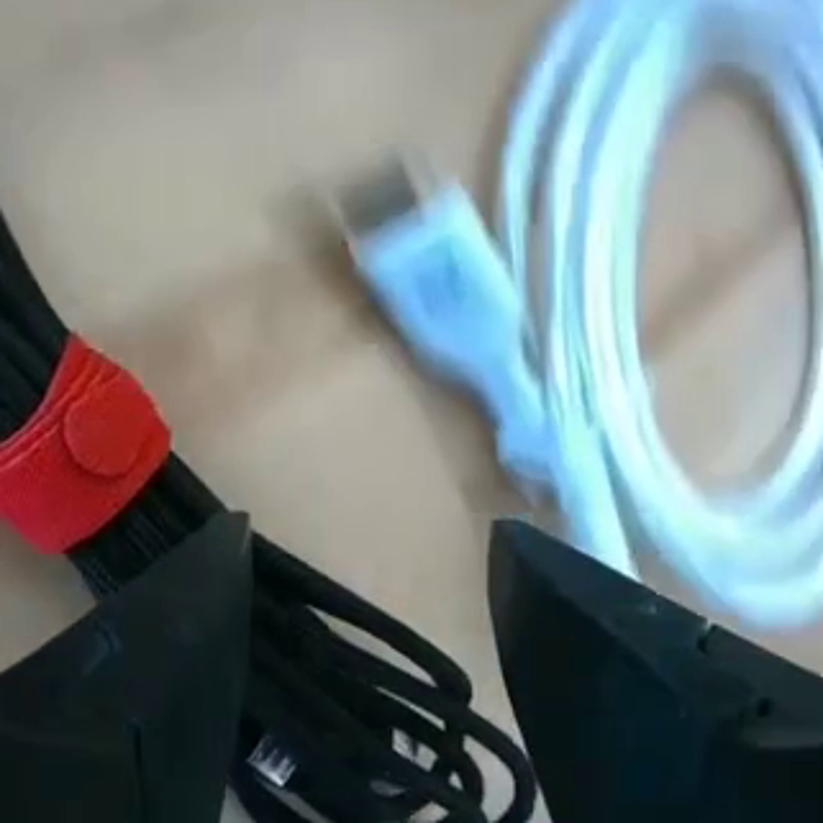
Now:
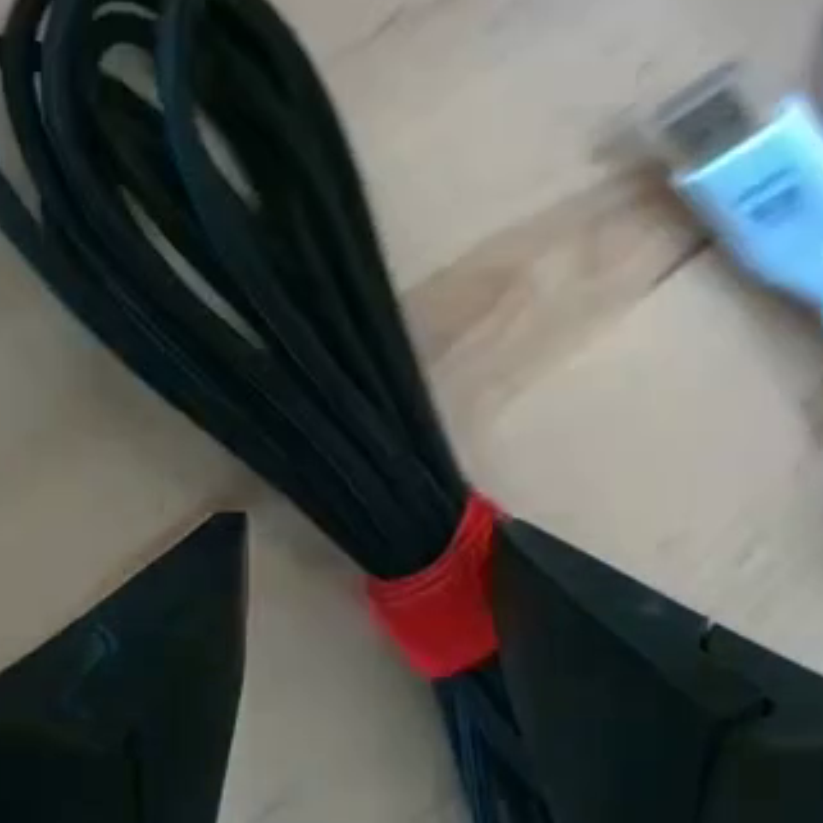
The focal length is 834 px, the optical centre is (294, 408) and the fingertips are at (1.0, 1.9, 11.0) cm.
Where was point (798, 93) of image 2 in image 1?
[463, 192]
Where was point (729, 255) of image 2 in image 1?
[403, 335]
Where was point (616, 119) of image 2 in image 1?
[300, 189]
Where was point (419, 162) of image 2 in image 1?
[99, 202]
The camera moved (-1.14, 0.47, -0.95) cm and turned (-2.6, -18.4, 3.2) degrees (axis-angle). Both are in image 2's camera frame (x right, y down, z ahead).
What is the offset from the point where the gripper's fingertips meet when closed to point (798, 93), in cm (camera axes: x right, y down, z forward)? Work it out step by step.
Same point in image 1: (463, 192)
Lens distortion: small, but the shift is too small to rely on once the turn is undone
Depth ≈ 14.4 cm
Right of the camera = (x - centre x) · depth / focal length = (798 - 294) · 14.4 / 834 = 8.7 cm
Down from the camera = (y - centre y) · depth / focal length = (93 - 408) · 14.4 / 834 = -5.4 cm
Offset = (right, down, depth) - fingertips = (8.7, -5.4, 14.4) - (1.0, 1.9, 11.0) = (7.7, -7.3, 3.4) cm
Between the fingers? no
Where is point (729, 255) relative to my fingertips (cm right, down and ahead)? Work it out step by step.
Same point in image 1: (403, 335)
Lens distortion: small, but the shift is too small to rely on once the turn is undone
Depth ≈ 14.4 cm
Right of the camera = (x - centre x) · depth / focal length = (729 - 294) · 14.4 / 834 = 7.5 cm
Down from the camera = (y - centre y) · depth / focal length = (255 - 408) · 14.4 / 834 = -2.6 cm
Offset = (right, down, depth) - fingertips = (7.5, -2.6, 14.4) - (1.0, 1.9, 11.0) = (6.5, -4.5, 3.4) cm
Between the fingers? no
